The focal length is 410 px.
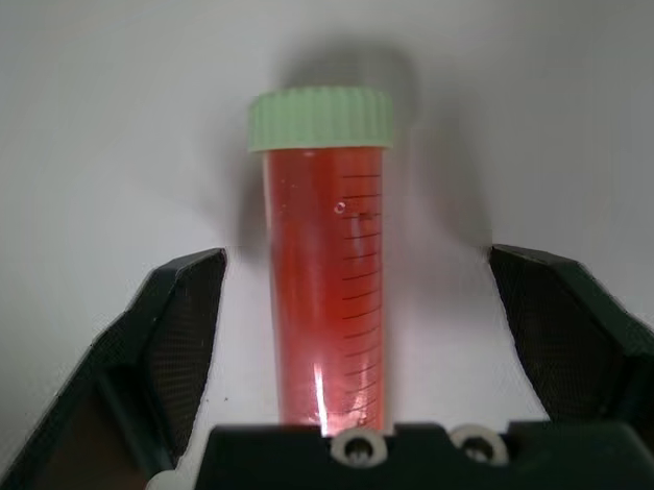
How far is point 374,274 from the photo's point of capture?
9.7cm

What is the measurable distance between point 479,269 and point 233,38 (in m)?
0.09

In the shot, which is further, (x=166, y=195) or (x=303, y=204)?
(x=166, y=195)

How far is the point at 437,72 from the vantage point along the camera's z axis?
0.324 ft

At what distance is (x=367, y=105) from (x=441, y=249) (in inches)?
1.69

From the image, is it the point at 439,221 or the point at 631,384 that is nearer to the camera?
the point at 631,384

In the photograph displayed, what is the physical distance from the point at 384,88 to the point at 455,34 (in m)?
0.02

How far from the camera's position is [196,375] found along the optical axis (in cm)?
8.1

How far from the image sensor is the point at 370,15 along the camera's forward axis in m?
0.10

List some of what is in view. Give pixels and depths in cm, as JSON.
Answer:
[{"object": "tube", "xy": [325, 308], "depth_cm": 9.0}]

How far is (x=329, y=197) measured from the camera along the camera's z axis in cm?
9.0

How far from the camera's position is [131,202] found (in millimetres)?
114

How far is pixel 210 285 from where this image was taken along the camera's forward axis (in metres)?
0.09

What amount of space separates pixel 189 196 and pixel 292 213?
0.04m

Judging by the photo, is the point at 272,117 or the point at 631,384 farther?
the point at 272,117

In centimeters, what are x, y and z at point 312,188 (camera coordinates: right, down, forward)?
(-0.3, -1.2, 9.0)

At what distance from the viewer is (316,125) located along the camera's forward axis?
0.276ft

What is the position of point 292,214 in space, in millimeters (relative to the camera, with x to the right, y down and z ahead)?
(-8, -7, 93)
